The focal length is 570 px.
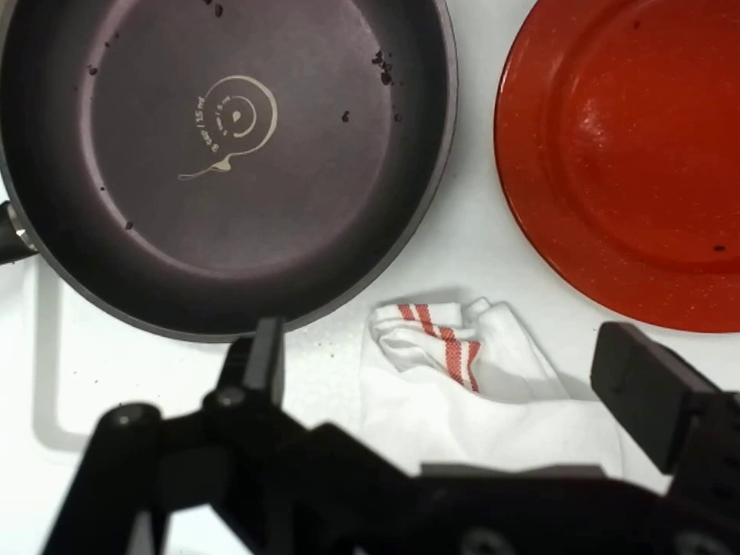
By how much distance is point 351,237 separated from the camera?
40.3cm

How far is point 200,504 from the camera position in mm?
112

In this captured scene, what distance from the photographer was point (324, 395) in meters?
0.424

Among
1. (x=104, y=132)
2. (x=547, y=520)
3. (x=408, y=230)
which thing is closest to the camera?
(x=547, y=520)

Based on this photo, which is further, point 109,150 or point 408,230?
point 109,150

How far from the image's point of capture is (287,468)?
0.297 ft

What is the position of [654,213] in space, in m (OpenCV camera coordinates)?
(0.183, -0.042, 0.380)

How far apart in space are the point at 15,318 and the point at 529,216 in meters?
0.412

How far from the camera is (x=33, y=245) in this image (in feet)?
1.331

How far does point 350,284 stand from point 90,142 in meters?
0.241

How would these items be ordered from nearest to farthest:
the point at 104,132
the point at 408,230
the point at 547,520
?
the point at 547,520, the point at 408,230, the point at 104,132

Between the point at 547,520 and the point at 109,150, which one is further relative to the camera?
the point at 109,150

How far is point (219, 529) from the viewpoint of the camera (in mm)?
452

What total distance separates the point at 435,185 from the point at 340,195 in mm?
85

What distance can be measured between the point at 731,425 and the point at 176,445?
10.7 cm

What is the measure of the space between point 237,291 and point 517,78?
9.41 inches

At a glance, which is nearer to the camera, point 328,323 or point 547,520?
point 547,520

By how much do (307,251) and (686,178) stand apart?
253mm

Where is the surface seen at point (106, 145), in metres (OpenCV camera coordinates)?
(-0.205, -0.103, 0.427)

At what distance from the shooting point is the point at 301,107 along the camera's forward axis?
0.404 m

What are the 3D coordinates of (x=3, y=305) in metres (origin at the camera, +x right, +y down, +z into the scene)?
(-0.306, 0.024, 0.453)

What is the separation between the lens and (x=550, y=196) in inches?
14.75

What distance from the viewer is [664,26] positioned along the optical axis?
0.368 metres
